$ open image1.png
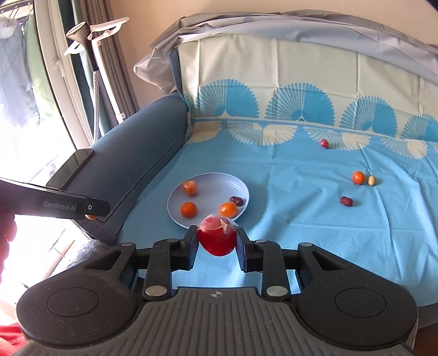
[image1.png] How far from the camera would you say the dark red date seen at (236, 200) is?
roughly 47.5 centimetres
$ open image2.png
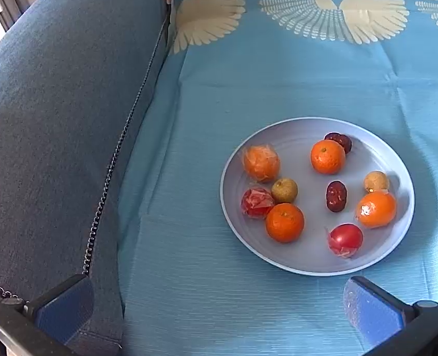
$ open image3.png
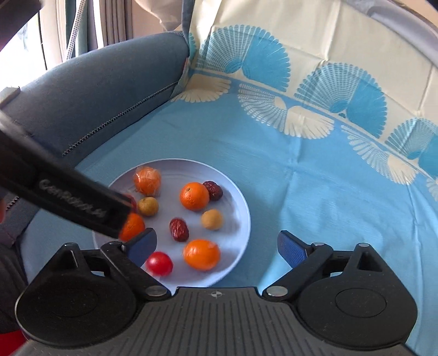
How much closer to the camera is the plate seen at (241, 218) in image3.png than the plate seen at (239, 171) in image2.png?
15.4 centimetres
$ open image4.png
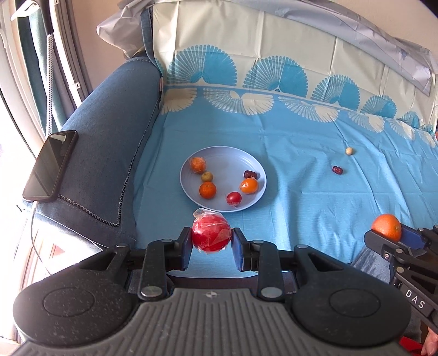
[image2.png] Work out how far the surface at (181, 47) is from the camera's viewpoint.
roughly 61.4 centimetres
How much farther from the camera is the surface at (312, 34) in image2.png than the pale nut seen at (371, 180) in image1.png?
13.9 centimetres
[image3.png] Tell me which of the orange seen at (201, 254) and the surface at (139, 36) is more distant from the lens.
the surface at (139, 36)
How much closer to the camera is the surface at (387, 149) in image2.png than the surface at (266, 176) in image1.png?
16.2 centimetres
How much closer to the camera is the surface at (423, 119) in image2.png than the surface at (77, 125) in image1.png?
57.5 centimetres
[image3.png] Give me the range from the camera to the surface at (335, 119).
roughly 47.0 centimetres
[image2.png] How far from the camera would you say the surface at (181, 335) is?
roughly 31.9 centimetres
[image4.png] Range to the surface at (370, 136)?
roughly 63.7 centimetres
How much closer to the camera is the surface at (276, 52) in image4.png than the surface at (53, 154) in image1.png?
76.4 centimetres
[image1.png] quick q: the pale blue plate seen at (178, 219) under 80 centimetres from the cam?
yes
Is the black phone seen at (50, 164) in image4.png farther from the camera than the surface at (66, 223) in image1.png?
no
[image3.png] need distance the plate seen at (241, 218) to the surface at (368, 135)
roughly 47.7 centimetres
